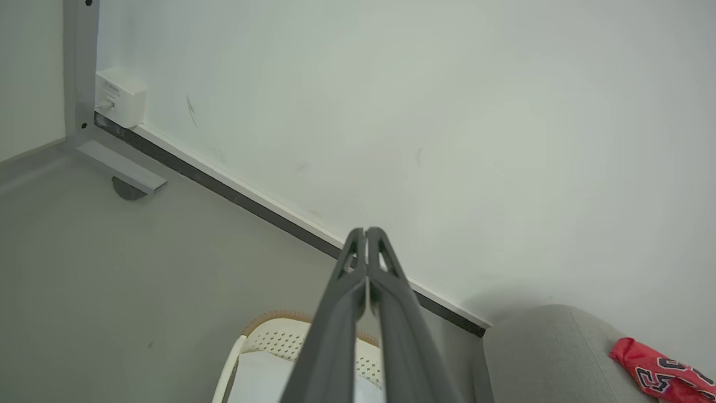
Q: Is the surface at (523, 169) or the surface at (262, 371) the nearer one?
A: Should be the surface at (262, 371).
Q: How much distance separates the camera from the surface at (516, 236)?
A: I'd say 0.666 m.
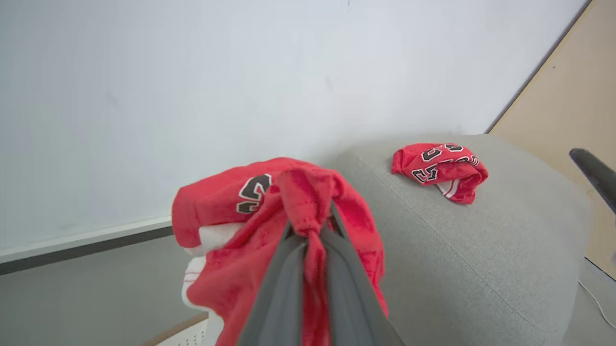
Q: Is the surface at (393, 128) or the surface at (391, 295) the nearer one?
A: Should be the surface at (391, 295).
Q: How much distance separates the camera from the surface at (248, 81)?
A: I'd say 0.476 m.
